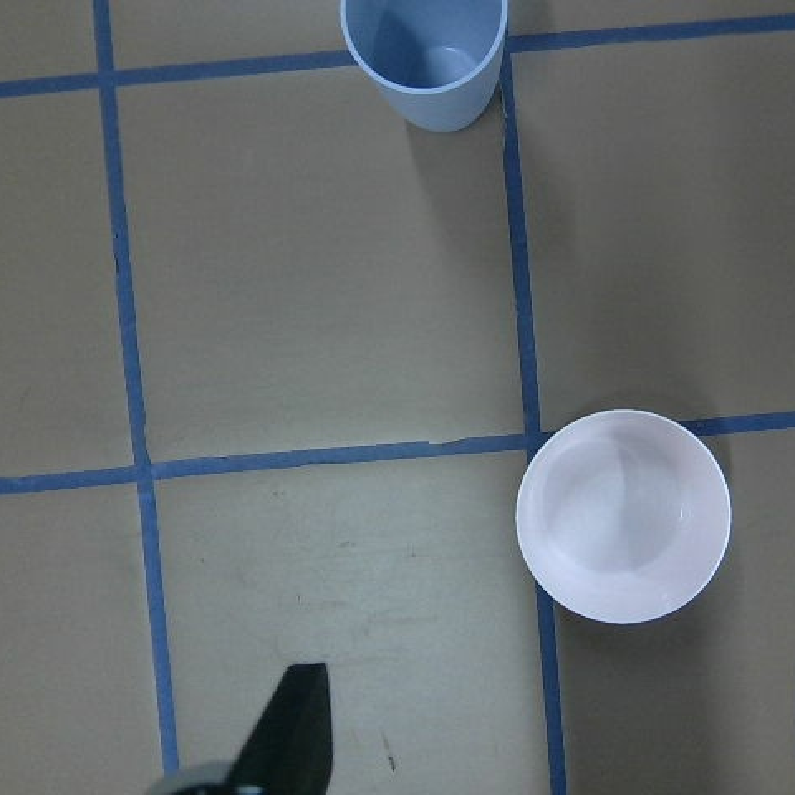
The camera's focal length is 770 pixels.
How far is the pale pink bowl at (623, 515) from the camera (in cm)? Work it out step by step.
Physical size ≈ 12.2 cm
Edge pixels: (547, 440), (700, 593)
Apparent size = √((700 - 547)² + (593 - 440)²) = 216 px
Distance = focal length · physical size / apparent size = 770 · 12.2 / 216 = 43.5 cm
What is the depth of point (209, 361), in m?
0.477
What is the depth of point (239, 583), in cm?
48.2
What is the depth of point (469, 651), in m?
0.482
